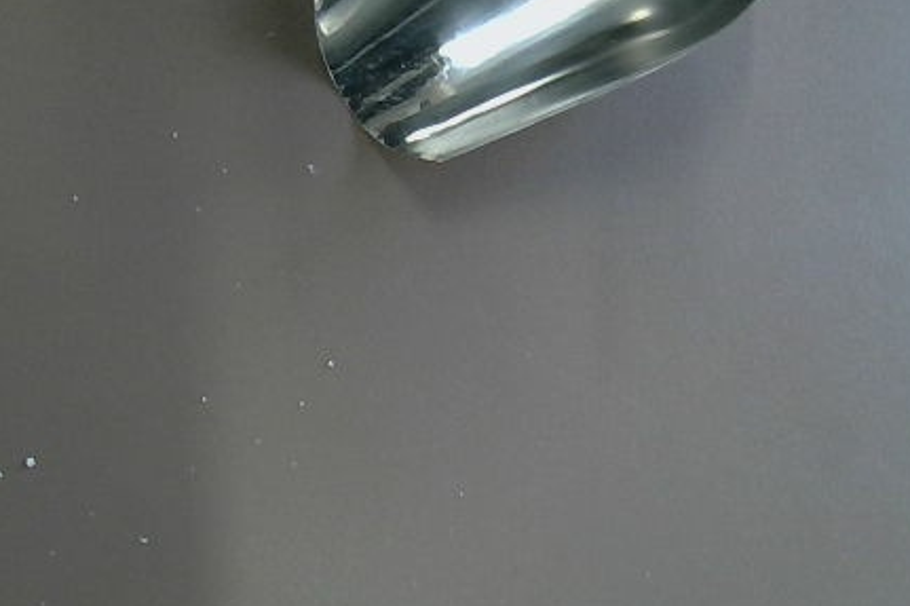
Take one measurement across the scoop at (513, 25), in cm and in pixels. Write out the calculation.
Physical size ≈ 12.1 cm
Endpoints: (317, 25), (723, 25)
Size in the image = 723 - 317 = 406 px
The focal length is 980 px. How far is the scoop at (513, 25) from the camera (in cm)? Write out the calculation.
Distance from the camera = focal length · physical size / size in the image = 980 · 12.1 / 406 = 29.2 cm
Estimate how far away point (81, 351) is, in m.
0.319
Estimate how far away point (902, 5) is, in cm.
32.1
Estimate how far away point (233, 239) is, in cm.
31.8
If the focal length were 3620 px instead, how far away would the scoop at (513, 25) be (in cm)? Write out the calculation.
Distance from the camera = focal length · physical size / size in the image = 3620 · 12.1 / 406 = 107.9 cm
